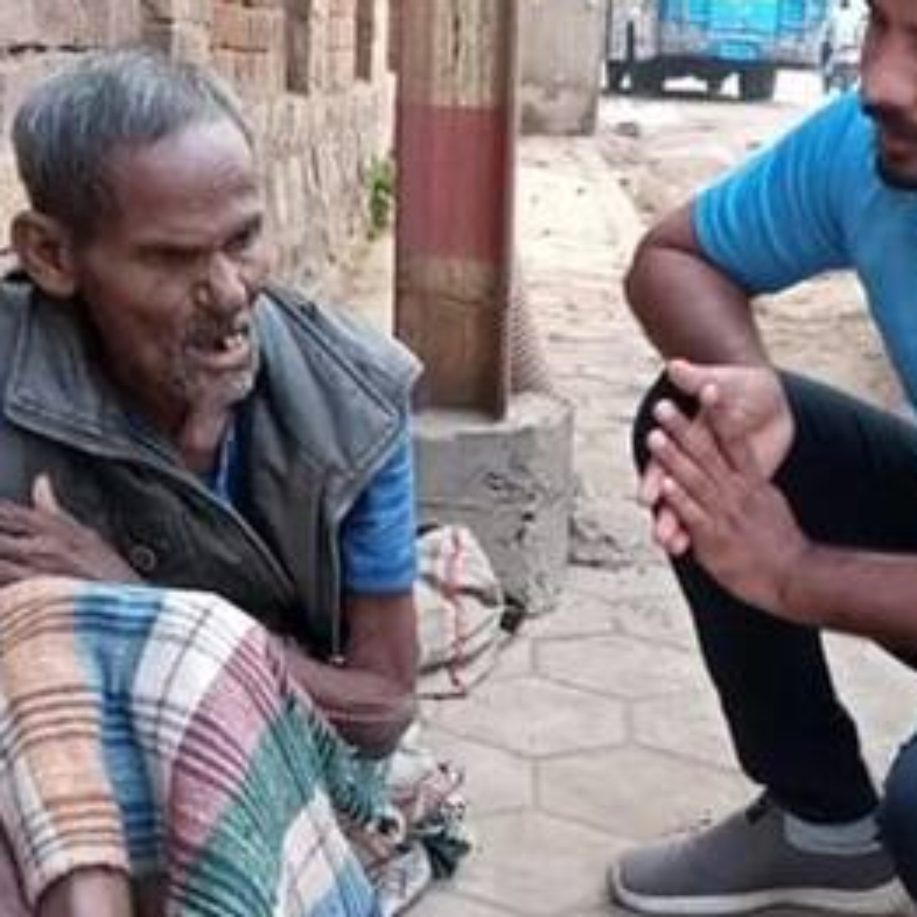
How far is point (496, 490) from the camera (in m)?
3.52
